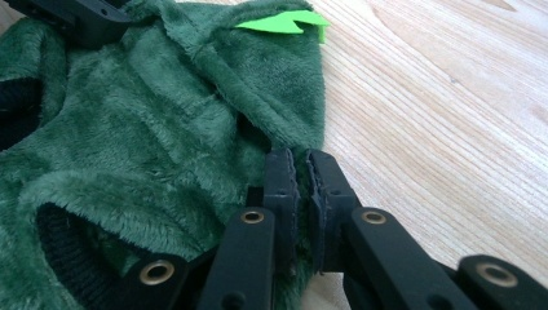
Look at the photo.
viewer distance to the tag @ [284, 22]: 0.10 meters
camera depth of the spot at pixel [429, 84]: 0.13 meters
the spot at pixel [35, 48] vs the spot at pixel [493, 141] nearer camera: the spot at pixel [35, 48]
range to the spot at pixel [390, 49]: 0.14 meters
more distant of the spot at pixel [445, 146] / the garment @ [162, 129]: the spot at pixel [445, 146]
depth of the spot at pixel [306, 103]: 0.10 meters
